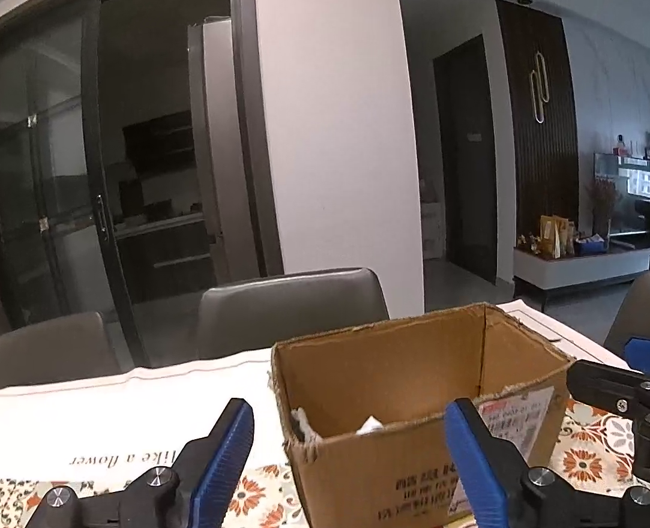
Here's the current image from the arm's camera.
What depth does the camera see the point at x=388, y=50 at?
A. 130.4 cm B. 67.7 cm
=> A
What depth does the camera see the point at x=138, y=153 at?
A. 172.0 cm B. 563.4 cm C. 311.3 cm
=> C
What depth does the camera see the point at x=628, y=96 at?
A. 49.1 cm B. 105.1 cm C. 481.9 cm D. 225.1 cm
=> D
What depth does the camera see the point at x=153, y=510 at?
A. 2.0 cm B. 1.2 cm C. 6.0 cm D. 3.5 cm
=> C
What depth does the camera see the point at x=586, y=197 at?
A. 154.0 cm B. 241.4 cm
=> B
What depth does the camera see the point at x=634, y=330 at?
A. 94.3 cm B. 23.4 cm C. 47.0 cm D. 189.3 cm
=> C
